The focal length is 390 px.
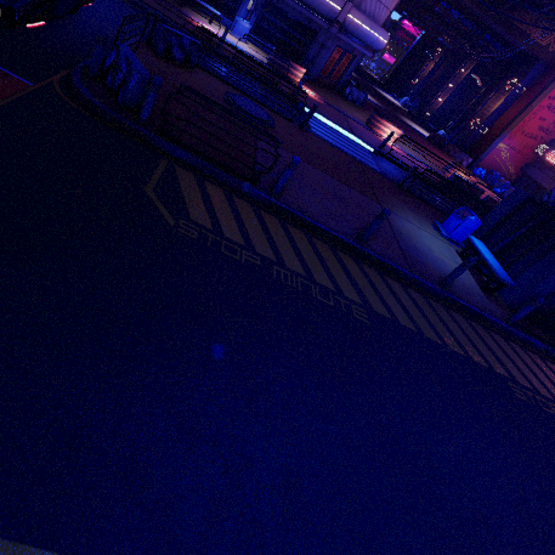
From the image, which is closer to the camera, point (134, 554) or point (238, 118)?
point (134, 554)

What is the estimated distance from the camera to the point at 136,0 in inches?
645

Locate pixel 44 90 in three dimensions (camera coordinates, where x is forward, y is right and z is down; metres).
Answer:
(7.49, -4.92, -3.95)

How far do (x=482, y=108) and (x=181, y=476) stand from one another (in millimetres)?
42423

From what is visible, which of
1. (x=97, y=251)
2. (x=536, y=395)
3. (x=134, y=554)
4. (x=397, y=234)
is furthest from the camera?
(x=397, y=234)

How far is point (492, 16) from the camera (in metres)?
30.6

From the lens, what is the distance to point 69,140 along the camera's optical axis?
22.4 feet

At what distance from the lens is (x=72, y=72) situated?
831 centimetres

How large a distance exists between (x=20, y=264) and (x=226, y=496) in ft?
11.9

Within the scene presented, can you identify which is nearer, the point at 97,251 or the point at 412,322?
the point at 97,251

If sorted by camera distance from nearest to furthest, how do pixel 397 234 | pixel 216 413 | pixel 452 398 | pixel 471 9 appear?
pixel 216 413, pixel 452 398, pixel 397 234, pixel 471 9

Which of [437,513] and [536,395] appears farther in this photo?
[536,395]

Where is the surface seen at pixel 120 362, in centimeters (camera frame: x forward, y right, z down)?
(445, -186, 100)

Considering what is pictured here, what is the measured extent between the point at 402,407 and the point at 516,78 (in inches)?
1522

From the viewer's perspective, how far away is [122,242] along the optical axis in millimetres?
5791

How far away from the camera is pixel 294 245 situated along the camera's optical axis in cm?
884

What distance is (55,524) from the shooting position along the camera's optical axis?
3.15 metres

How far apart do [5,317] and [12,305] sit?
0.19 meters

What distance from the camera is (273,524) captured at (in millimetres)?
4274

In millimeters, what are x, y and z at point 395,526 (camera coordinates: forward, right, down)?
(5193, 1418, 3071)

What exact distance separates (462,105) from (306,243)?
40555 mm

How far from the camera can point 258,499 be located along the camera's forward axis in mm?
4346

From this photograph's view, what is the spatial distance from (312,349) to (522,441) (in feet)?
16.3
